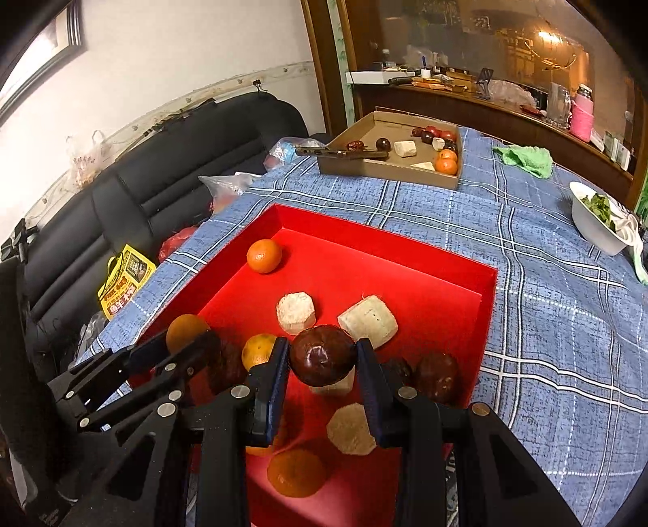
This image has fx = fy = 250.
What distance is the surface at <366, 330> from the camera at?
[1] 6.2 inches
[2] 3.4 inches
1
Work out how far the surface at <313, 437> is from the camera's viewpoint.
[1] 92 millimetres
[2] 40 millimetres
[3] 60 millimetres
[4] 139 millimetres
4
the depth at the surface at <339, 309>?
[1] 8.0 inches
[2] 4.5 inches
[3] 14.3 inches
1
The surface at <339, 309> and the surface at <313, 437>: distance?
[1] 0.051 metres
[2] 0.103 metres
2
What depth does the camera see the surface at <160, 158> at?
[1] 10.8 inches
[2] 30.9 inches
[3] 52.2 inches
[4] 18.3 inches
2
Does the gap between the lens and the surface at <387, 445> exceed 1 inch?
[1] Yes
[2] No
1
